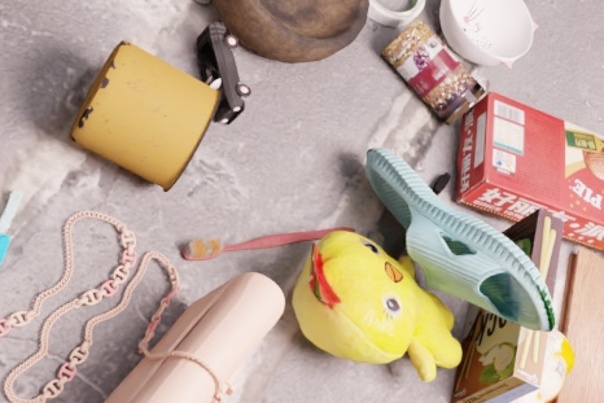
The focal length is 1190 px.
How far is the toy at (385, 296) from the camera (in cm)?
108.1
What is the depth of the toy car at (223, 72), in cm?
110.4
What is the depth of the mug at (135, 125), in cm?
101.9
